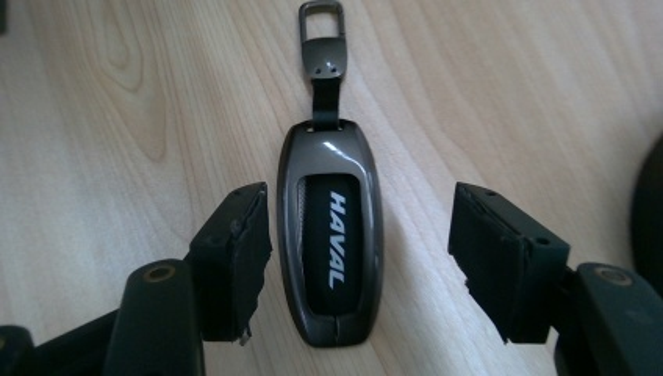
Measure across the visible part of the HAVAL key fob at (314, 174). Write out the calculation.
Actual span ≈ 3.8 cm
Endpoints: (278, 177), (375, 170)
Span in pixels = √((375 − 278)² + (177 − 170)²) = 97 px
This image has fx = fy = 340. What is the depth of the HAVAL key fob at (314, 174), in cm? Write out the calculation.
Distance from the camera = focal length × actual span / span in pixels = 340 × 3.8 / 97 = 13.3 cm
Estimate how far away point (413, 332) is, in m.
0.139
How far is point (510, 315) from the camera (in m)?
0.074
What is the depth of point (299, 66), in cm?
15.9
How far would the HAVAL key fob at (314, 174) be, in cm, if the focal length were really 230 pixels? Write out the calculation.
Distance from the camera = focal length × actual span / span in pixels = 230 × 3.8 / 97 = 9.0 cm
